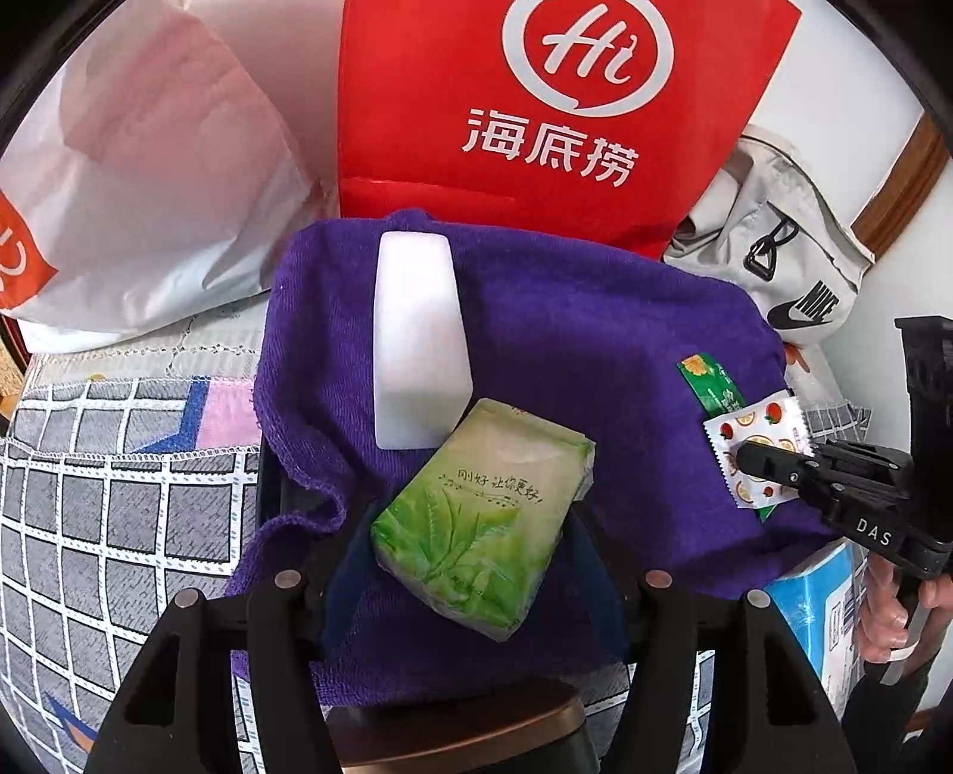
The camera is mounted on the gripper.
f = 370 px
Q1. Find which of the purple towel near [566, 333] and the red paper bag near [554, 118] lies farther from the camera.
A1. the purple towel

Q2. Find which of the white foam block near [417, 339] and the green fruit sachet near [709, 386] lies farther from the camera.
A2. the green fruit sachet

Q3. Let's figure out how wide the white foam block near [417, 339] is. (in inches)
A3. 1.2 in

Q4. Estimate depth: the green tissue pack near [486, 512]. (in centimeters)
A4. 10.7 cm

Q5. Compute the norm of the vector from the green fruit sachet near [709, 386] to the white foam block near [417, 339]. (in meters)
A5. 0.207 m

